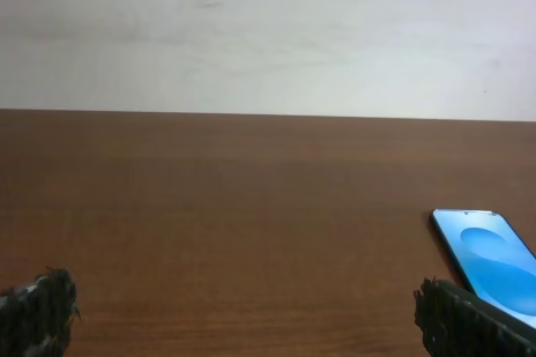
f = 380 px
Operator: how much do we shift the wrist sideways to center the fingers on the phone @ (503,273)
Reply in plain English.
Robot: In the left-right direction, the phone @ (503,273) is displaced from the claw by 217mm to the right.
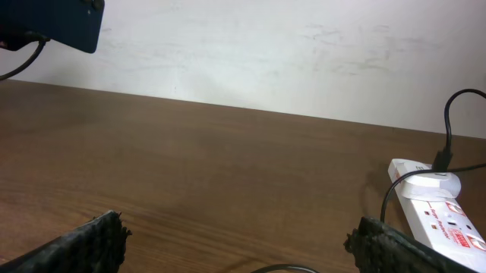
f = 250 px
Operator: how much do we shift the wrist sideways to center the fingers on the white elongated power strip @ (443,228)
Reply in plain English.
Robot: In the left-right direction, the white elongated power strip @ (443,228) is displaced from the claw by 231mm to the right.
